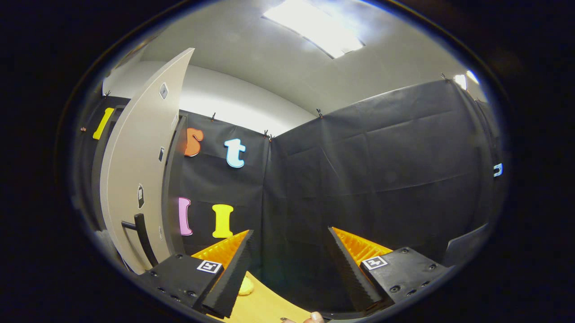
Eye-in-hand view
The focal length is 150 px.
Query: How far from the camera would you say the spot at <358, 140> is?
Result: 69.4 centimetres
Query: Tell me the distance from the viewpoint to the spot at <403, 154>.
Result: 50.2 centimetres
Query: If I drew a straight line from the spot at <262, 176> to the spot at <358, 140>, how long would it be?
Result: 81.5 centimetres
